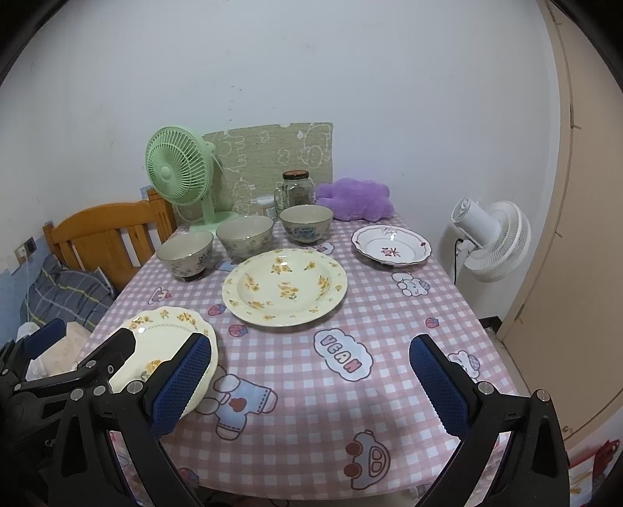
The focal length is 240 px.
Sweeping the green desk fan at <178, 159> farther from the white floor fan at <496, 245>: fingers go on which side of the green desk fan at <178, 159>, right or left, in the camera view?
right
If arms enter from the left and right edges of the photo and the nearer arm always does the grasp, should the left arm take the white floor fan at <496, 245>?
no
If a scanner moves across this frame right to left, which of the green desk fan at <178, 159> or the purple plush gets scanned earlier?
the purple plush
